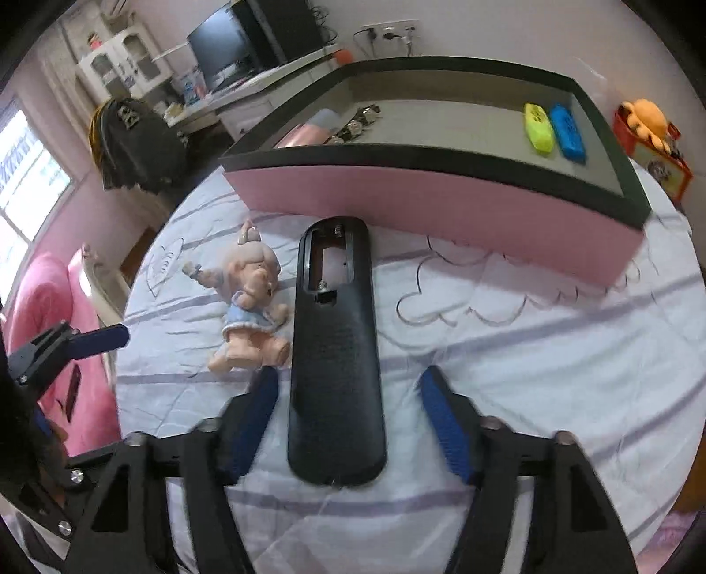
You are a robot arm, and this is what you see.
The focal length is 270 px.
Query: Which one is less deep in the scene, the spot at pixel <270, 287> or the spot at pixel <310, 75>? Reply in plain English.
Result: The spot at pixel <270, 287>, I think.
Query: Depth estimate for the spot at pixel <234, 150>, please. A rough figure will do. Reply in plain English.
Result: The spot at pixel <234, 150> sits about 7 inches away.
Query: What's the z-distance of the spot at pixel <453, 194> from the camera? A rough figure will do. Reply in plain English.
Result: 5 inches, roughly.
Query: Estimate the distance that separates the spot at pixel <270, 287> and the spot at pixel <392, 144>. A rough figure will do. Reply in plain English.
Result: ~4 inches
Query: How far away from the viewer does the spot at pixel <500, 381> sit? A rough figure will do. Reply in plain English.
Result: Looks like 4 inches.
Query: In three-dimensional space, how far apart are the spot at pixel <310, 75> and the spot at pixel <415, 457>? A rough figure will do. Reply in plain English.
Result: 45 inches
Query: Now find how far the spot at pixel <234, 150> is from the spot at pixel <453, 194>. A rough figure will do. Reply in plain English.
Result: roughly 7 inches
